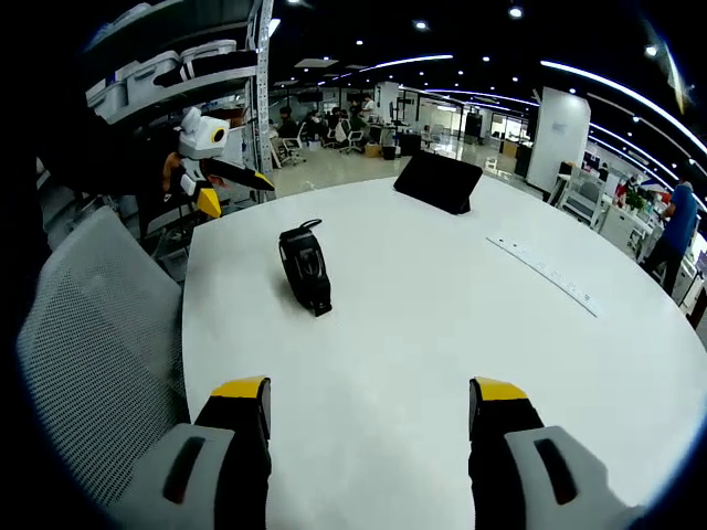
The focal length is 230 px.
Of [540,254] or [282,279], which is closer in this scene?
[282,279]

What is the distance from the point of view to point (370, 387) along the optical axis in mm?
215

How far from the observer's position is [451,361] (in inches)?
9.24

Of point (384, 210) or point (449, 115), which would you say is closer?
point (384, 210)

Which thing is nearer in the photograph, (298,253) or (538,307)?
(298,253)

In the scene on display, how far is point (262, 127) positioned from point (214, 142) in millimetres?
732

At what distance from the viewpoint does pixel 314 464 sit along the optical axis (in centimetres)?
14.9

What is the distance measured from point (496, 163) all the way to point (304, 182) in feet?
14.798

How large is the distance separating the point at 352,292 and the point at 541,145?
18.732 feet

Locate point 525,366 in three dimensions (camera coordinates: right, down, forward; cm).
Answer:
(19.8, 11.5, 21.7)

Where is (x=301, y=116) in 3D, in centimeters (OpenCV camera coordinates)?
(-153.6, -387.8, 481.7)

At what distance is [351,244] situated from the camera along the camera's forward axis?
42.0 centimetres

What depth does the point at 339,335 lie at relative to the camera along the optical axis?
0.875 feet

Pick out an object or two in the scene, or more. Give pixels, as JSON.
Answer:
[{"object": "grey mesh chair", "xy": [88, 332]}]

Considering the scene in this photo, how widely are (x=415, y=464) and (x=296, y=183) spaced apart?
338.5 cm

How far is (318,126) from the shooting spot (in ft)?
15.109

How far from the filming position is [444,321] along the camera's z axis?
28.1cm

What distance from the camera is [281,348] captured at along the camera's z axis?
0.248 meters
